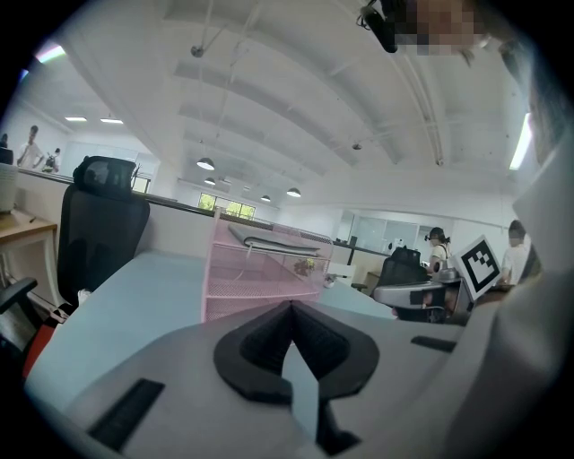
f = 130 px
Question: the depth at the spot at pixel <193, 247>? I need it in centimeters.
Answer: Approximately 64.4 cm

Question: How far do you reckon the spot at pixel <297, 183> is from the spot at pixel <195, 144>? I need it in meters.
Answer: Approximately 4.374 m

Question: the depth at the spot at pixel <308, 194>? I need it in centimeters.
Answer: Approximately 538.5 cm

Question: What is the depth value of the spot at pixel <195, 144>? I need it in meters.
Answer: Approximately 3.893 m

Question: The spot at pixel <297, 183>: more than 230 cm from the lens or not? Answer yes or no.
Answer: Yes

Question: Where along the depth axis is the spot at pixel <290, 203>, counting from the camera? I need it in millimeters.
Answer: Approximately 6036 mm

